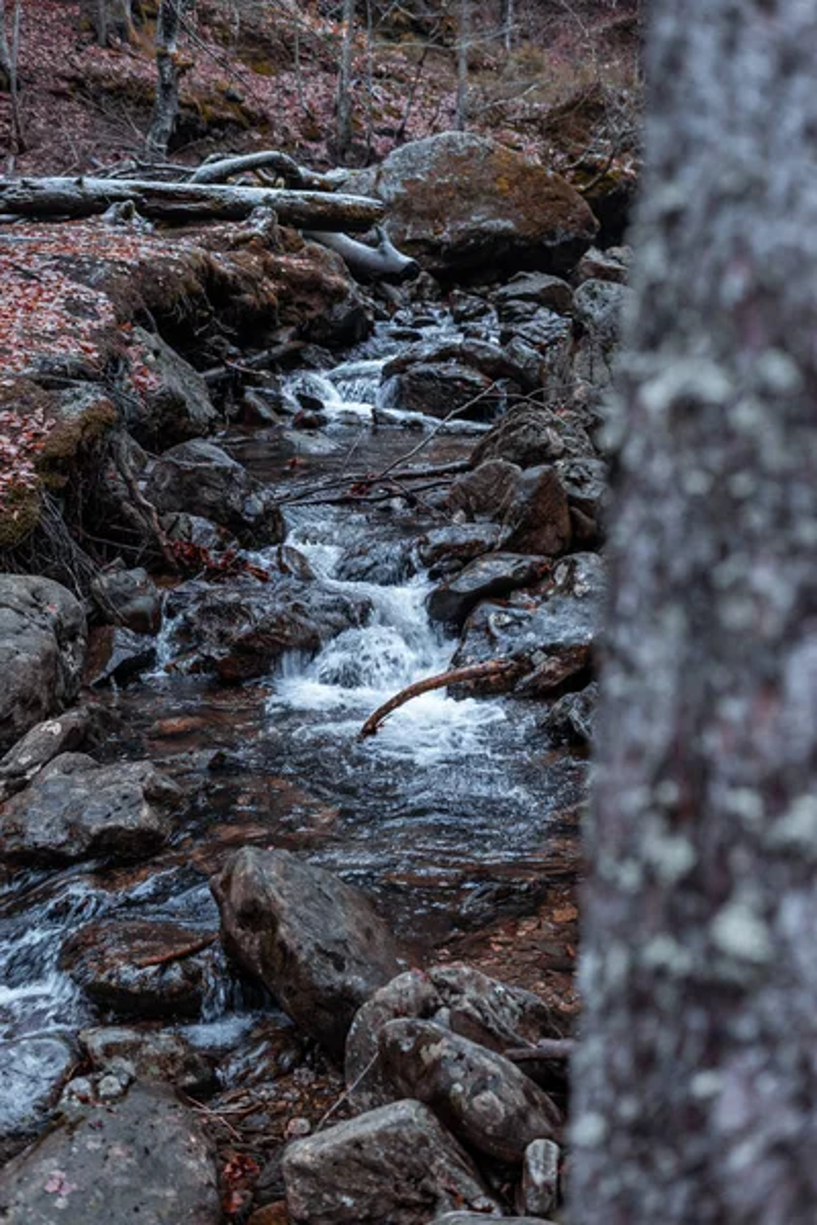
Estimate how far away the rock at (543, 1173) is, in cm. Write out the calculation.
Edges: (543, 1139), (539, 1217)
Physical size ≈ 24.1 cm
Size in pixels = √((543 - 539)² + (1217 - 1139)²) = 78 px
Focal length ≈ 1000 px
Depth = focal length × physical size / size in pixels = 1000 × 24.1 / 78 = 309.0 cm
